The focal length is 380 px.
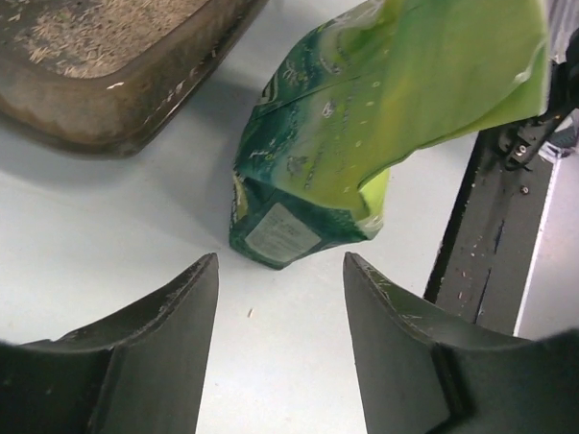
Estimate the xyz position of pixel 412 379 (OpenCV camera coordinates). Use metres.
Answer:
(0.024, 0.032, 0.074)

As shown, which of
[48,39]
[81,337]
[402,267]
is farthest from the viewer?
[402,267]

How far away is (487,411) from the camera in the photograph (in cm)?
5.3

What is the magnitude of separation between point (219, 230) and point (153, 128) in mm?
116

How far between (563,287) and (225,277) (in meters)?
0.45

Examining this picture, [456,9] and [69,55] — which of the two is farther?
[69,55]

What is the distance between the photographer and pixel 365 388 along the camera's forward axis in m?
0.12

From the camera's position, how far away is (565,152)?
0.55 m

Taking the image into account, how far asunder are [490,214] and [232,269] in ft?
1.12

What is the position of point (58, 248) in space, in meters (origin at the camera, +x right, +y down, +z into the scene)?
(-0.200, 0.027, 0.320)

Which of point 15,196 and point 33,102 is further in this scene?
point 15,196

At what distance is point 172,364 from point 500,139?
544 mm

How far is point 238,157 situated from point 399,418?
0.815 feet

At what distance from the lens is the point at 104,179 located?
0.34 meters

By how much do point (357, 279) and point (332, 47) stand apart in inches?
7.43

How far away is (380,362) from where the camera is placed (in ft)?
0.32

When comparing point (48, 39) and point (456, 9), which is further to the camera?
point (48, 39)

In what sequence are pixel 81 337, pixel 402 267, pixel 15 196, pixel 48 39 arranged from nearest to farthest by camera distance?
pixel 81 337, pixel 15 196, pixel 48 39, pixel 402 267

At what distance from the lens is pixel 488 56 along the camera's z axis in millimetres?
126

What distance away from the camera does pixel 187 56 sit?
307 millimetres

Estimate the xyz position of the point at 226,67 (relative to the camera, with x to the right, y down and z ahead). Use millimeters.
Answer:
(-69, -161, 404)

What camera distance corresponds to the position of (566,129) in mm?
561

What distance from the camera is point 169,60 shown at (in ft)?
0.94
